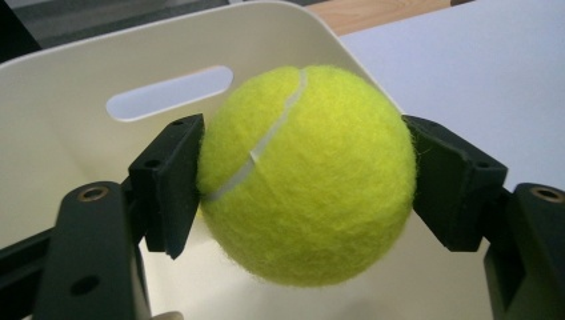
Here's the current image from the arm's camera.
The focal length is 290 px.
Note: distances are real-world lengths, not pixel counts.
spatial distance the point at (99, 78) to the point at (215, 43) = 7 cm.
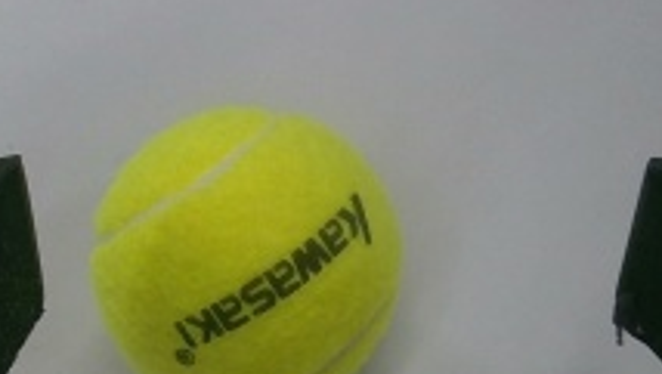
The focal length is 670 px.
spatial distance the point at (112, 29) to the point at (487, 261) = 14 cm.
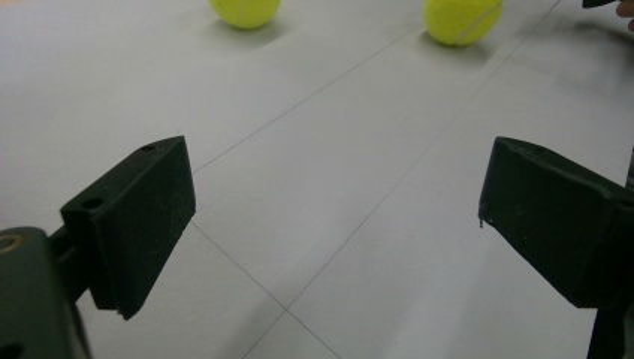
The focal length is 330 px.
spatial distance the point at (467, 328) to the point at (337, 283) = 6 cm.
